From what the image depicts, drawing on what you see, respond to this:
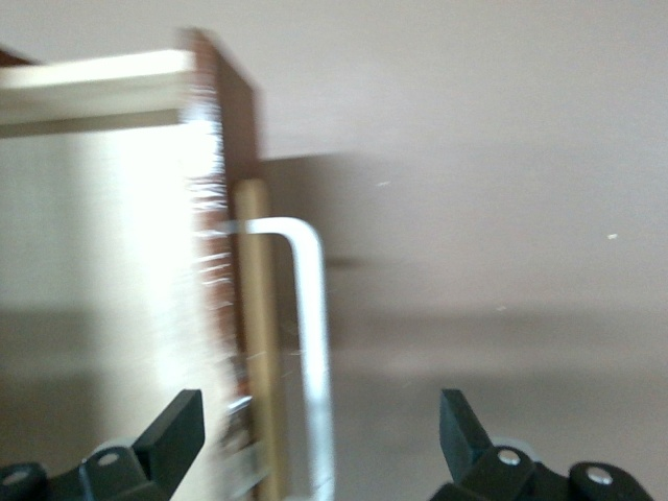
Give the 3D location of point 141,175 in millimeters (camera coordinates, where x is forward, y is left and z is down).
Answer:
(247, 120, -49)

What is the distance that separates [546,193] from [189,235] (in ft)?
0.894

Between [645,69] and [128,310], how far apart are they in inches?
16.15

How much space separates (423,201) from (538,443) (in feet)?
0.747

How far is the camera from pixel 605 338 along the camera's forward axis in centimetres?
32.6

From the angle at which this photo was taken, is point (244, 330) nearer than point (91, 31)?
Yes

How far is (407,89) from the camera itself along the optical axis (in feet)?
1.093

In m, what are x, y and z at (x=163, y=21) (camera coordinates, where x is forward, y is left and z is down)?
(0.360, 0.156, -0.210)

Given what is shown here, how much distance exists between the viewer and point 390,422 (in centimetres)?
36.2

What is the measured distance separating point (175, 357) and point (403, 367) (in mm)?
191

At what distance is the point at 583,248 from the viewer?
323mm

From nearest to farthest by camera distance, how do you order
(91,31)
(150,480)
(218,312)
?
1. (150,480)
2. (218,312)
3. (91,31)

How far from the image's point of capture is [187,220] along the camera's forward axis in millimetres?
248

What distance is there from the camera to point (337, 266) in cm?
35.7

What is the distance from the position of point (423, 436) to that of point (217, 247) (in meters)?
0.274

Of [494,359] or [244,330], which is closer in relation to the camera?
[244,330]

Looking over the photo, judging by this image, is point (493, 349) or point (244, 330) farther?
point (493, 349)

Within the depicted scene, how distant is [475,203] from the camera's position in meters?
0.333

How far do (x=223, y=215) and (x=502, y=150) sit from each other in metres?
0.243

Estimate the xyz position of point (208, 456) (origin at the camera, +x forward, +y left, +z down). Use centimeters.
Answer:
(21.3, 6.9, 10.7)

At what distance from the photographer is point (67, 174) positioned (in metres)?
0.250

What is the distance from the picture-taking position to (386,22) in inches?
13.03

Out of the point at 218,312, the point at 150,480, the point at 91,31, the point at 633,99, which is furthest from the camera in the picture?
the point at 91,31
